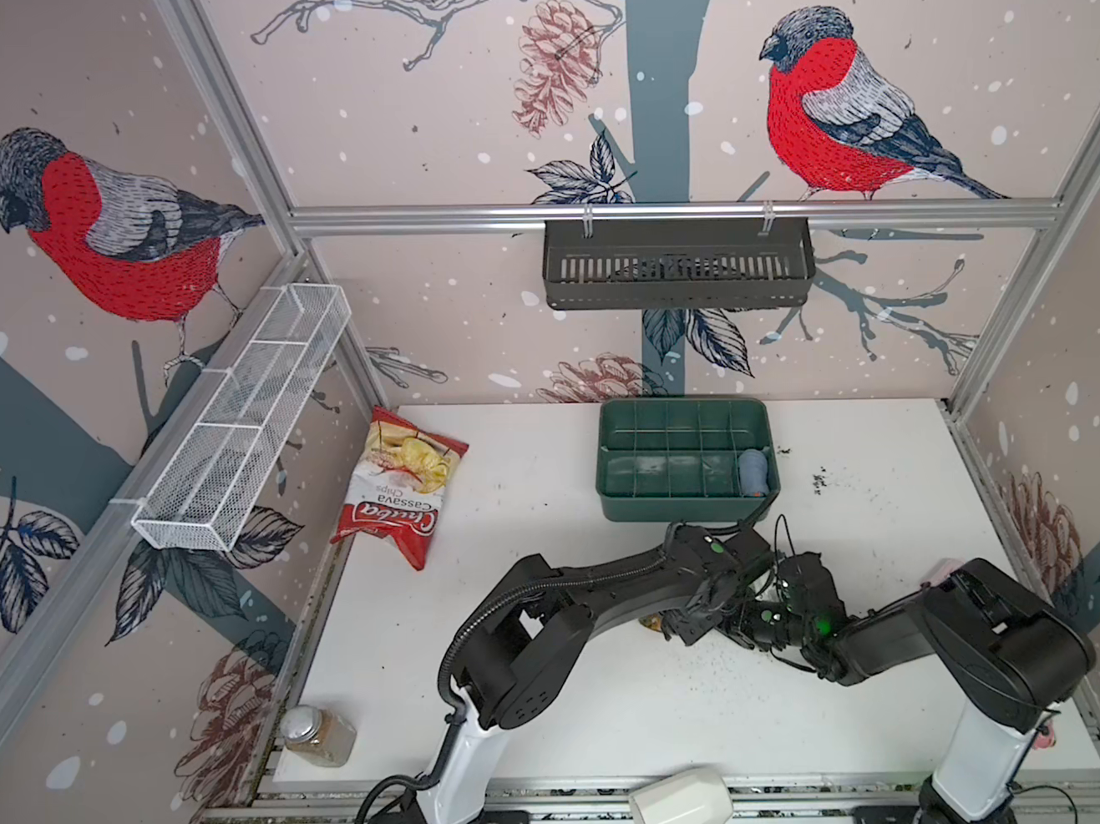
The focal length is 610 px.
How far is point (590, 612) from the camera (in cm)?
52.5
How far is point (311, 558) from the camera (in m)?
1.05
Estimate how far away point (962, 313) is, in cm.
109.4
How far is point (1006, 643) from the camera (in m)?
0.51
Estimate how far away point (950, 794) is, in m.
0.64
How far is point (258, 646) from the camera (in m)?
0.89
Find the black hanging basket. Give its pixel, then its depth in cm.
(587, 268), 94.7 cm
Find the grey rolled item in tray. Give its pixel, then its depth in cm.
(752, 467), 104.0 cm
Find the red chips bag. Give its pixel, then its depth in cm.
(404, 468), 105.2 cm
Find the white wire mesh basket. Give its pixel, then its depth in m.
(199, 496), 0.706 m
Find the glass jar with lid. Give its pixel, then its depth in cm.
(325, 739), 76.2 cm
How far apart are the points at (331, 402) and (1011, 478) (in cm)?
124.6
